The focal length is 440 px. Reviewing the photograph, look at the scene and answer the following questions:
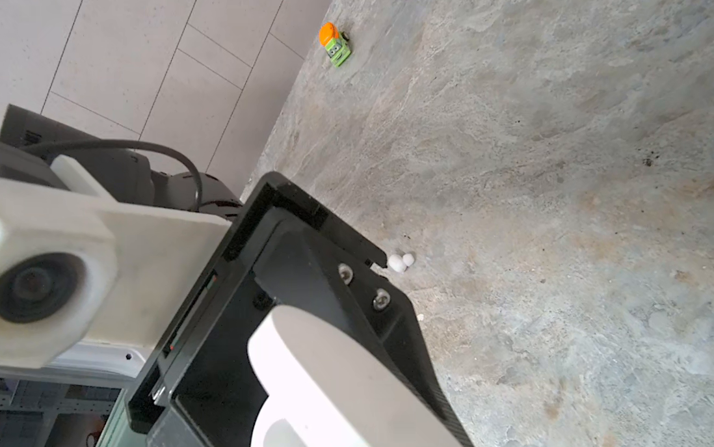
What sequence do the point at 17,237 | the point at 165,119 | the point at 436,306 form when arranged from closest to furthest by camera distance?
1. the point at 17,237
2. the point at 436,306
3. the point at 165,119

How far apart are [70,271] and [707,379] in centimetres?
35.8

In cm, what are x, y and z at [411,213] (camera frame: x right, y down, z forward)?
(5.5, -0.7, 48.7)

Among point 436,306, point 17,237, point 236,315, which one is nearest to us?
point 17,237

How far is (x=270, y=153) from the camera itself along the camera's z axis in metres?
0.713

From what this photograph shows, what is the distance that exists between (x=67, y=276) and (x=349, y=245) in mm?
95

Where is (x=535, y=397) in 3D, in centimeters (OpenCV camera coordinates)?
(13.8, 13.0, 35.1)

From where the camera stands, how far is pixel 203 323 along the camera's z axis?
13.7cm

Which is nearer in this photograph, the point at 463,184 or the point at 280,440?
the point at 280,440

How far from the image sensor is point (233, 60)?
72.7cm

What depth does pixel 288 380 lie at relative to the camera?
0.242 ft

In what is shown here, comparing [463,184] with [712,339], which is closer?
[712,339]

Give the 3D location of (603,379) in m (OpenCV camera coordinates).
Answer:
(0.175, 0.107, 0.327)

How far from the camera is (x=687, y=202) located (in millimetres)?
333

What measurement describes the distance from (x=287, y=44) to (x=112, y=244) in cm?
73.6

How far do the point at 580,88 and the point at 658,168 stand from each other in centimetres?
9.6

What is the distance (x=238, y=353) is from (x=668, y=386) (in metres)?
0.298

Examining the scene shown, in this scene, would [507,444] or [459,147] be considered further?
[459,147]

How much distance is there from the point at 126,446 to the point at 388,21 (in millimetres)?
800

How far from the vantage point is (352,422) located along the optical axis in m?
0.068

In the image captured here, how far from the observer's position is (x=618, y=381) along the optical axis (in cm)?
32.2

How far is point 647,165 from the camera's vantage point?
35.6 cm

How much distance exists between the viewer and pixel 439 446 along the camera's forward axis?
0.268 ft
